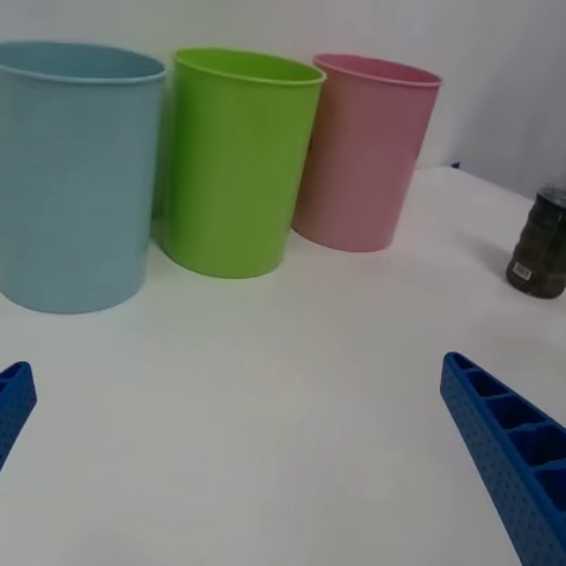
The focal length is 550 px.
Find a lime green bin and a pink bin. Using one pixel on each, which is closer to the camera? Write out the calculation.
Lime green bin: pixel (238, 146), depth ≈ 52.8 cm
Pink bin: pixel (367, 136), depth ≈ 62.1 cm
Depths: 52.8 < 62.1
Closer to the camera: lime green bin
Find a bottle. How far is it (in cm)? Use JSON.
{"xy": [549, 245], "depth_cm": 61.4}
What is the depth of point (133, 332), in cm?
48.7
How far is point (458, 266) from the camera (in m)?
0.694
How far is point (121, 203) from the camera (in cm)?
47.3
